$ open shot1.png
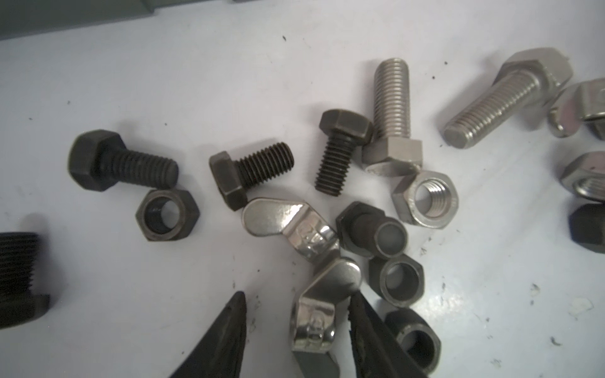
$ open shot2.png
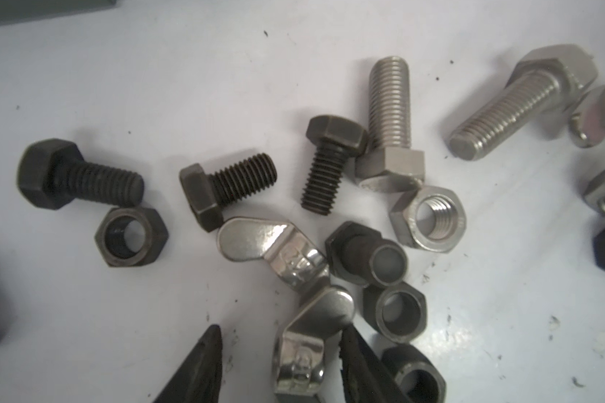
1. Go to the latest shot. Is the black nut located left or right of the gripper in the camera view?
Left
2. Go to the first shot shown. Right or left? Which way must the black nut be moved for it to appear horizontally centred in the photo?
Right
